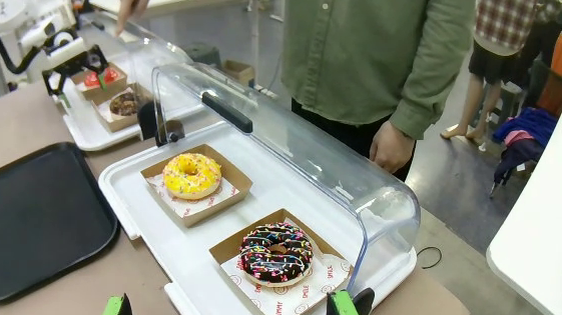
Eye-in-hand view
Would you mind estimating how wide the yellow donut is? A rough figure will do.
9 centimetres
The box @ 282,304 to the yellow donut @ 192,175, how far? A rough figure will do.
26 centimetres
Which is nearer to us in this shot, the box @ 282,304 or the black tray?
the box
